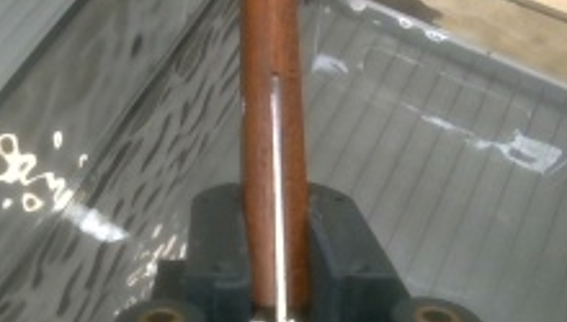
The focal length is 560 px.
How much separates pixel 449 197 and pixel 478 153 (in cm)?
2.4

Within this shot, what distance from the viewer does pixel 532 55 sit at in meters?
0.249

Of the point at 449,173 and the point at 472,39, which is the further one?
the point at 472,39

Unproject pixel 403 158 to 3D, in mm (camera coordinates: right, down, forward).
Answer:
(47, -1, 232)

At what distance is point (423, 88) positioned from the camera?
24.8 centimetres

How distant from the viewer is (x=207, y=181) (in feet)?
0.720

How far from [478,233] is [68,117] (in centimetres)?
15.6

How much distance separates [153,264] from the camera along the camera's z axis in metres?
0.203

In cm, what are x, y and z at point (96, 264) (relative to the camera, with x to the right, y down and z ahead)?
(-6.8, 3.7, 19.6)

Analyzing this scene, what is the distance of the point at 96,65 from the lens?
17.9 centimetres

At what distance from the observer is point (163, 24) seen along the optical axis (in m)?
0.216

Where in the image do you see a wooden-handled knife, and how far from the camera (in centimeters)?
(271,75), 9.7 centimeters

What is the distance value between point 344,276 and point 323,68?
0.594 ft

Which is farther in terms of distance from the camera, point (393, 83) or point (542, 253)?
point (393, 83)

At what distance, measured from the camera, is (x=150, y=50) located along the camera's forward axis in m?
0.213

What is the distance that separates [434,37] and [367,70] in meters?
0.036

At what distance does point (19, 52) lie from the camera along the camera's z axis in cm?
23.7

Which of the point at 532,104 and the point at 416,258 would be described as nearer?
the point at 416,258
